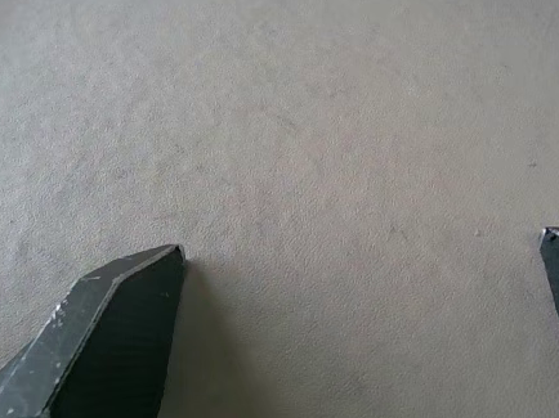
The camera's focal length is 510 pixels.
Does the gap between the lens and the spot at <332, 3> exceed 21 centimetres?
Nope.
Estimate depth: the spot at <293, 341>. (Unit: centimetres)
9.4 centimetres.
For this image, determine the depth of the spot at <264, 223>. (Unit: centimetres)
10.9 centimetres.
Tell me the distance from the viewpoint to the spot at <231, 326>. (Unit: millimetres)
97 millimetres.
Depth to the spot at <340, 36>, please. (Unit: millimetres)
141 millimetres.
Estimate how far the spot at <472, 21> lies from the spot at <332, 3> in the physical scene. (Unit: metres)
0.040 metres.
